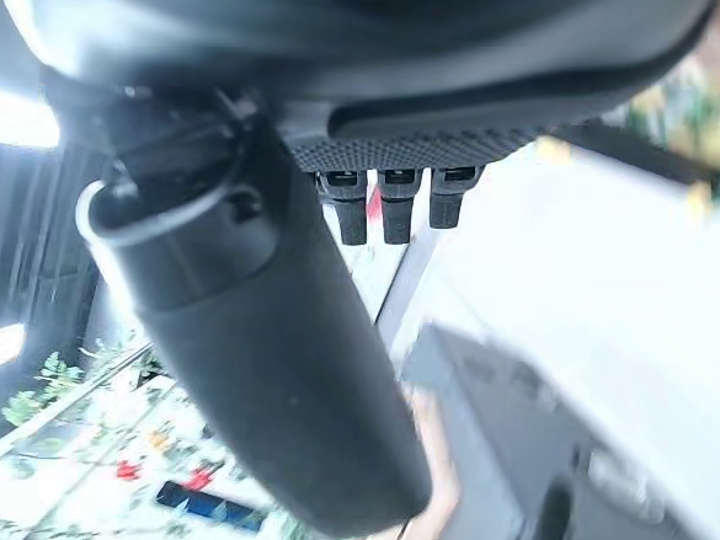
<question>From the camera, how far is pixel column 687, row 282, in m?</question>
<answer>0.850 meters</answer>
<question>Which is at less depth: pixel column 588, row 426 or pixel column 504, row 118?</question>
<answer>Pixel column 504, row 118</answer>
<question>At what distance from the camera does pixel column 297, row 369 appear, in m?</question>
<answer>0.068 meters</answer>
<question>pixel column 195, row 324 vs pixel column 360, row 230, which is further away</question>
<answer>Pixel column 360, row 230</answer>
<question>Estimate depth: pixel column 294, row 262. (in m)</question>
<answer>0.064 meters</answer>
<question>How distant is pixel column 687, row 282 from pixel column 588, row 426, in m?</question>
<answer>0.425 meters</answer>
